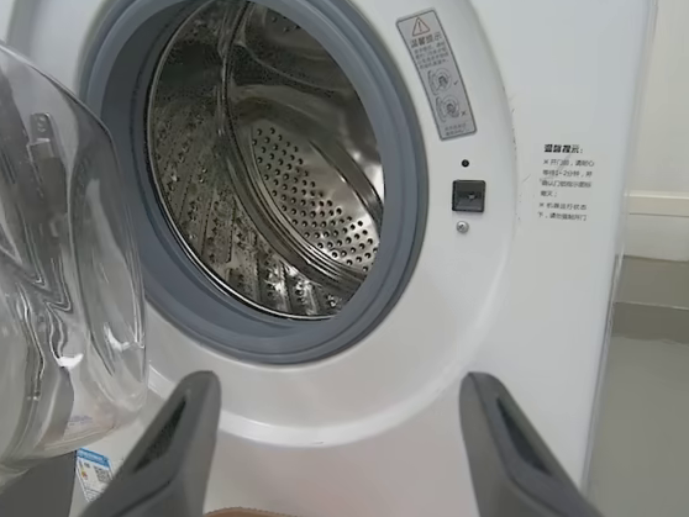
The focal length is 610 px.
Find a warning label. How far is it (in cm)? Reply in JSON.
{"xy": [422, 35], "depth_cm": 39.1}
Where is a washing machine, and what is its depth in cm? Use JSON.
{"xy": [290, 117], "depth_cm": 85.8}
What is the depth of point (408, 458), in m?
0.525
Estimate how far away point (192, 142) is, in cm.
83.9
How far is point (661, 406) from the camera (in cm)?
97.4
